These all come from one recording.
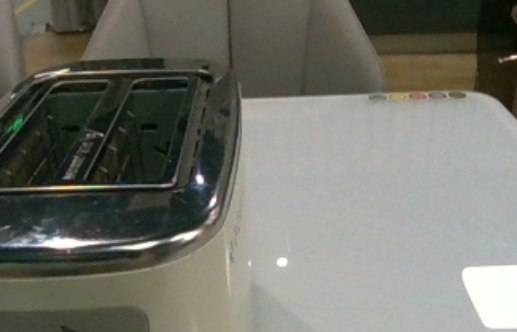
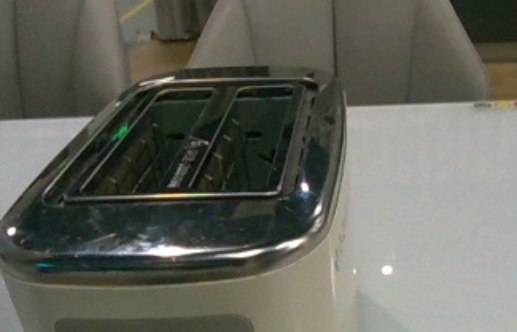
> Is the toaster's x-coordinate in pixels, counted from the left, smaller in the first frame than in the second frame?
yes
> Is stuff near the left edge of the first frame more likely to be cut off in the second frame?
no
